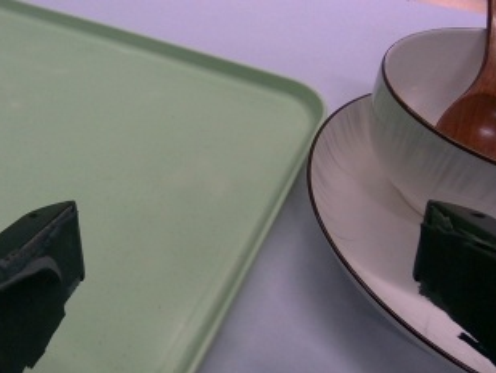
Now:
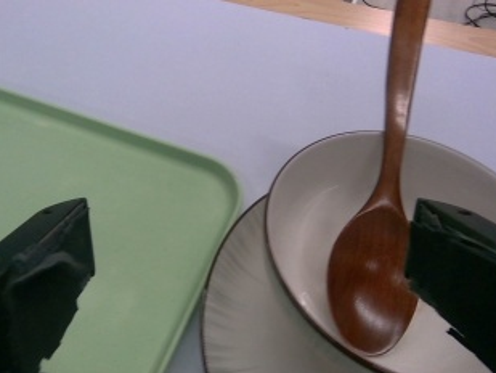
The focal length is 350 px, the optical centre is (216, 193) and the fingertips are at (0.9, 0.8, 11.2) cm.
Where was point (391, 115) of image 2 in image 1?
[495, 13]
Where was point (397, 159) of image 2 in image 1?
out of view
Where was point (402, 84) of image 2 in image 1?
out of view
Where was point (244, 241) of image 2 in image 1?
[338, 136]
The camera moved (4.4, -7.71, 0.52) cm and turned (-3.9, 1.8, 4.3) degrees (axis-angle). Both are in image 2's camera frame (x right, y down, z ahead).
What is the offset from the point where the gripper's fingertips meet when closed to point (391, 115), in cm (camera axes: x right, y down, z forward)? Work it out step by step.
Match in image 1: (495, 13)
Lens distortion: small
Corrected for the turn = (495, 13) rotated by (3.9, -1.8, -4.3) degrees = (473, -34)
Shift in y = -34 - 115 = -149 px
Pixels from centre = -34 - 193 = -227 px
Depth = (focal length × move down - pixels from centre × move ahead) / shift = (350 × (-7.71) - (-227) × 0.52) / (-149) = (-2698.5 - (-118.04)) / (-149) = -2580.46 / (-149) = 17.3 cm
Right of the camera = (x - centre x) × depth / focal length = (391 - 216) × 17.3 / 350 = 8.7 cm
Down from the camera = (y - centre y) × depth / focal length = (115 - 193) × 17.3 / 350 = -3.9 cm
From the fingertips = (right, down, depth) - fingertips = (8.7, -3.9, 17.3) - (0.9, 0.8, 11.2) = (7.8, -4.7, 6.1) cm
Between the fingers? no
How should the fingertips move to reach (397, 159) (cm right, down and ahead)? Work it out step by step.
Match in image 1: out of view, so can't triangulate
Depth by eye ≈ 16.5 cm
Right of the camera = (x - centre x) × depth / focal length = (397 - 216) × 16.5 / 350 = 8.5 cm
Down from the camera = (y - centre y) × depth / focal length = (159 - 193) × 16.5 / 350 = -1.6 cm
From the fingertips = (right, down, depth) - fingertips = (8.5, -1.6, 16.5) - (0.9, 0.8, 11.2) = (7.6, -2.4, 5.3) cm
Between the fingers? no
